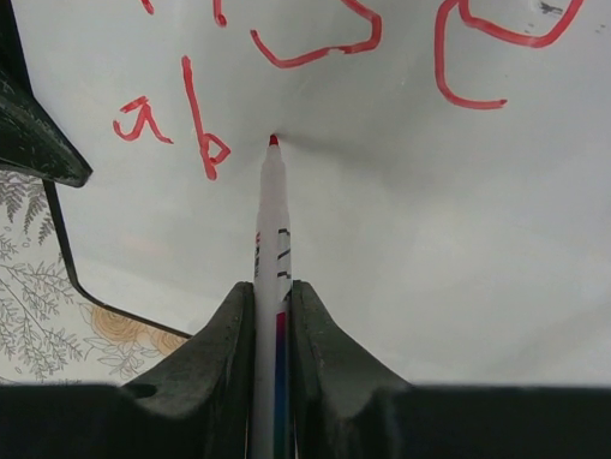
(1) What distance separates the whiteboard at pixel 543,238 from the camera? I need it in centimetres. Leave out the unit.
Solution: 18.5
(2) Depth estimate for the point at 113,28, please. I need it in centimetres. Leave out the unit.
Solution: 16.1
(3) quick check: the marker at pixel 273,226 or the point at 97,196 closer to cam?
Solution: marker at pixel 273,226
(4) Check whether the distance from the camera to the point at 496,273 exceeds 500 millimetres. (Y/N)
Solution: N.
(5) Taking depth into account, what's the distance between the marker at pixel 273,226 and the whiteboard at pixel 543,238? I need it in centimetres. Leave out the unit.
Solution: 9.9
